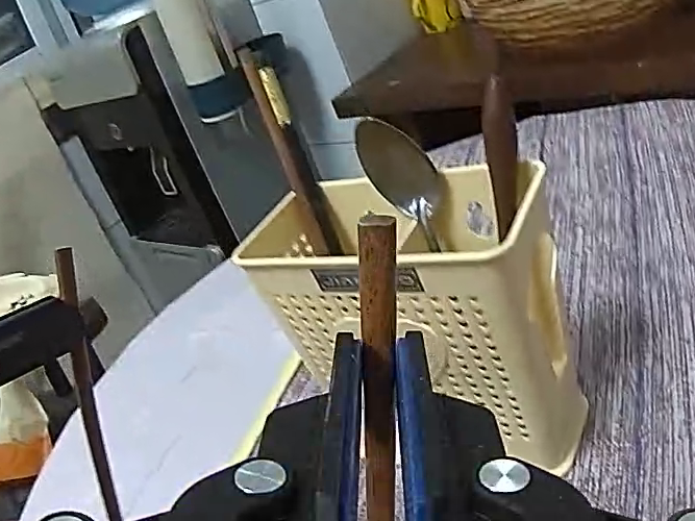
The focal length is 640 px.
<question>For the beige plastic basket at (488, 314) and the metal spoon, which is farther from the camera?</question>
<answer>metal spoon</answer>
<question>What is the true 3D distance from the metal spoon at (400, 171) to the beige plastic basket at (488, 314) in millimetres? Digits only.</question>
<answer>89</answer>
